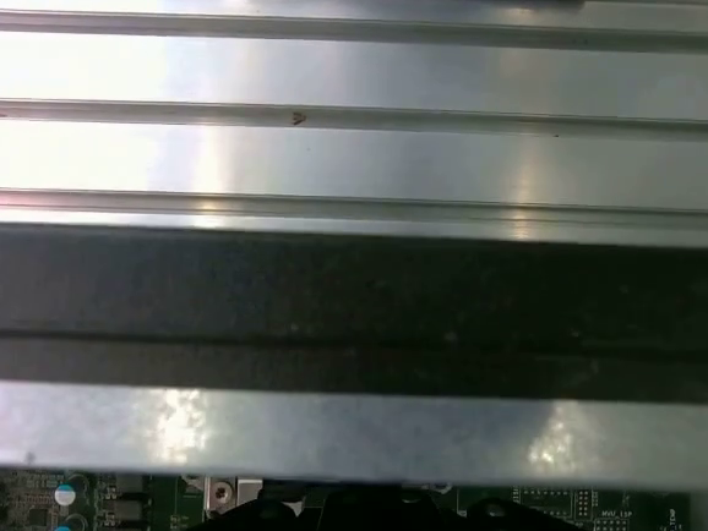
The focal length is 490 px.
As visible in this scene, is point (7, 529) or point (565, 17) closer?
point (7, 529)

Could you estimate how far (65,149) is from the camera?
0.679ft

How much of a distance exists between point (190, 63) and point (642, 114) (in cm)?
19.8

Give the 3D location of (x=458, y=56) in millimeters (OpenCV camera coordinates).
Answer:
(46, -91, 215)

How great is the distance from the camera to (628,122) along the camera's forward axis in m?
0.214

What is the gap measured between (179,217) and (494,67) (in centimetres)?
15.1

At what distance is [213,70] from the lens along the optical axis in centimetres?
21.2

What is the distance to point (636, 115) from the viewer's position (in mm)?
214

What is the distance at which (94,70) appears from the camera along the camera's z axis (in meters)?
0.210

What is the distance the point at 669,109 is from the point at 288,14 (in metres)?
0.171

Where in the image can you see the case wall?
(343, 299)

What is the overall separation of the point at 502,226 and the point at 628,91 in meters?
0.081

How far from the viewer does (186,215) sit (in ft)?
0.681

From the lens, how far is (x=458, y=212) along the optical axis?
21.3 cm

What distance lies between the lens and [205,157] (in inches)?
8.24

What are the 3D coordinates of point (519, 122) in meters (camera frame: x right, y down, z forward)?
(0.072, -0.062, 0.214)

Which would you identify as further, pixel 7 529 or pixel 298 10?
pixel 298 10
